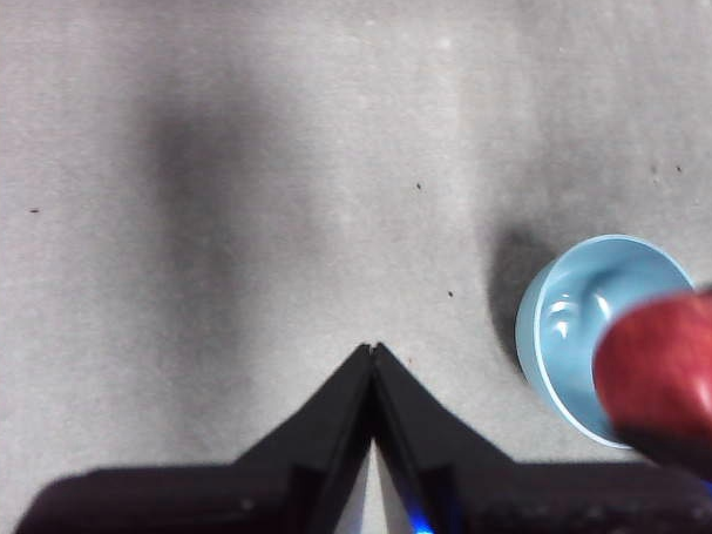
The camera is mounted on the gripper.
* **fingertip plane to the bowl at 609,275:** 0.22 m
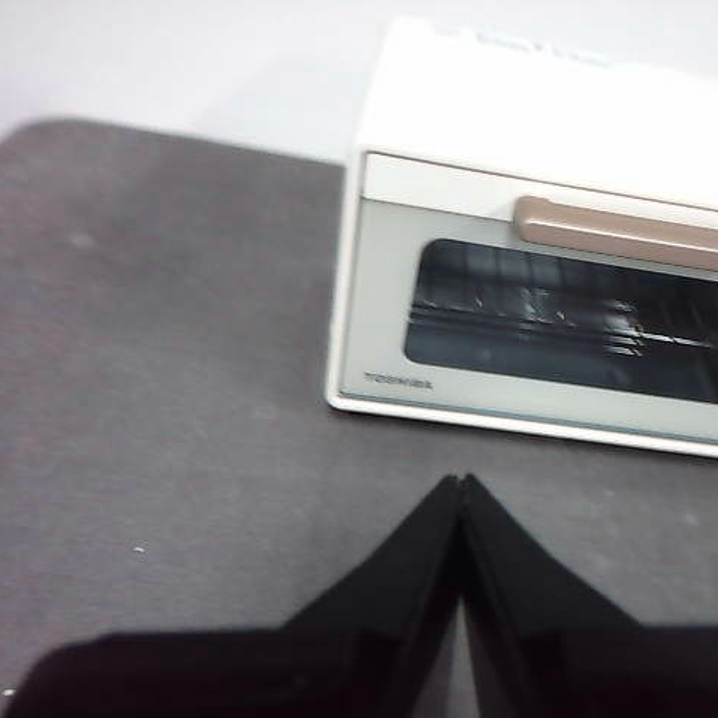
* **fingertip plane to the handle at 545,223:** 0.20 m
